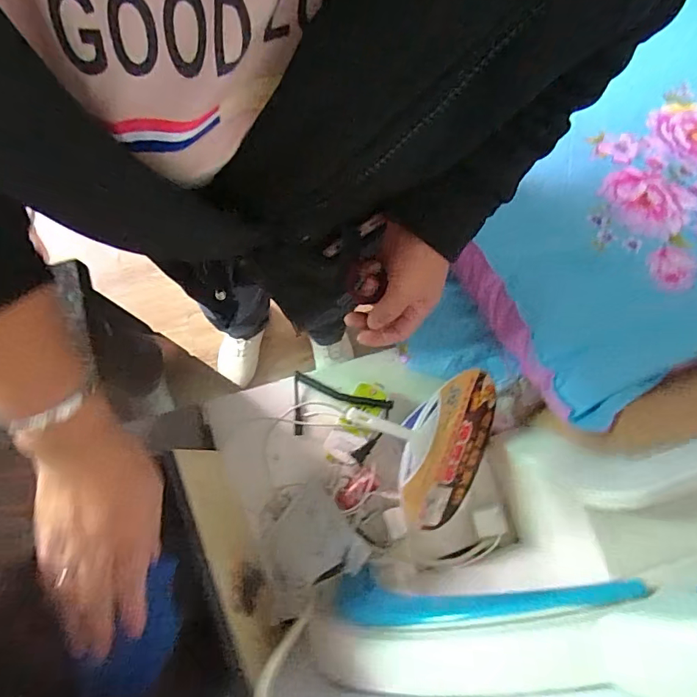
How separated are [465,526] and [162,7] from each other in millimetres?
686

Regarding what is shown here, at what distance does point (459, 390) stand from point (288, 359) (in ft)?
2.572

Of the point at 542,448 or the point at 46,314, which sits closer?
the point at 46,314

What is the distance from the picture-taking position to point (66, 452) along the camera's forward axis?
0.339 metres

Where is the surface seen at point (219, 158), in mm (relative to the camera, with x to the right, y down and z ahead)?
(-65, -96, 240)

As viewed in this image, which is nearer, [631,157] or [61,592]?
[61,592]

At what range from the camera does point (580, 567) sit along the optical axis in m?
0.500

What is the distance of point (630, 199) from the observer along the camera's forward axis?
2.075ft

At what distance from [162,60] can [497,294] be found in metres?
0.556

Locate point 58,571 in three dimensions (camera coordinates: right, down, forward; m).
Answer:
(-0.213, 0.164, 0.350)

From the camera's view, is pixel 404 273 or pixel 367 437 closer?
pixel 404 273

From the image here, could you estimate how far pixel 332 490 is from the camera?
0.689 meters

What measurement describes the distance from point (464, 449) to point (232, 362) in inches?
27.29

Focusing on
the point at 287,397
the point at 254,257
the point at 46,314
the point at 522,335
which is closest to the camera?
the point at 46,314

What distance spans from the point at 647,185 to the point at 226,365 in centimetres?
94.0

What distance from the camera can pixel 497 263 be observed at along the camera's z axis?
0.667m

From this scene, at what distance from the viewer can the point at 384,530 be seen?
68.9cm

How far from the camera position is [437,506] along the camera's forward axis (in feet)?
2.189

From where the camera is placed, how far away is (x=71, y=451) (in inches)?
13.40

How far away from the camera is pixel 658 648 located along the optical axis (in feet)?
2.432

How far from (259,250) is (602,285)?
439mm

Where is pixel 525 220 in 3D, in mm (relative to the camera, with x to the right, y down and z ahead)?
(242, -174, 650)

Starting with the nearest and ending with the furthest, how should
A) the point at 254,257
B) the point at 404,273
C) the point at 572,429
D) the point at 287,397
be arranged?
the point at 404,273
the point at 254,257
the point at 572,429
the point at 287,397
